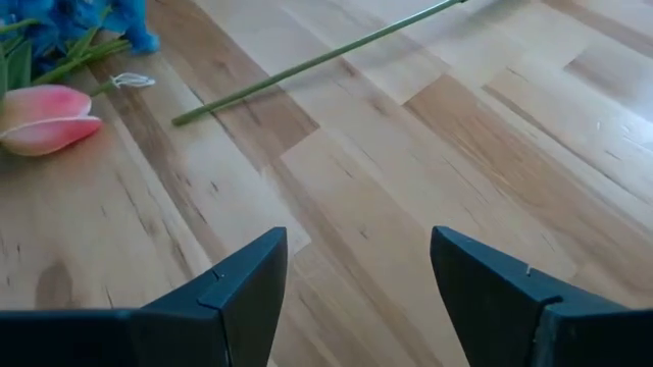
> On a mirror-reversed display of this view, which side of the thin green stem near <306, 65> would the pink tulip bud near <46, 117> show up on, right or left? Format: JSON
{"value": "right"}
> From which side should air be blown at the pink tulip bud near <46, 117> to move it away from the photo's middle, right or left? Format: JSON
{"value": "right"}
